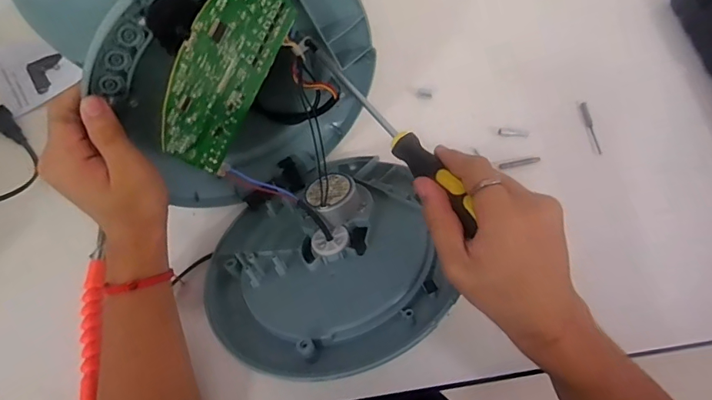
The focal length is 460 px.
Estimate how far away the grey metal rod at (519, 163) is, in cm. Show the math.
Edges: (497, 166), (540, 158)
Real span ≈ 5.0 cm
Apparent span = √((540 - 497)² + (166 - 158)²) = 44 px
Distance = focal length × real span / apparent span = 460 × 5.0 / 44 = 52.3 cm
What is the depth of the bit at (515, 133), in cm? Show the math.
Edges: (497, 132), (528, 133)
Real span ≈ 3.8 cm
Apparent span = √((528 - 497)² + (133 - 132)²) = 31 px
Distance = focal length × real span / apparent span = 460 × 3.8 / 31 = 56.4 cm
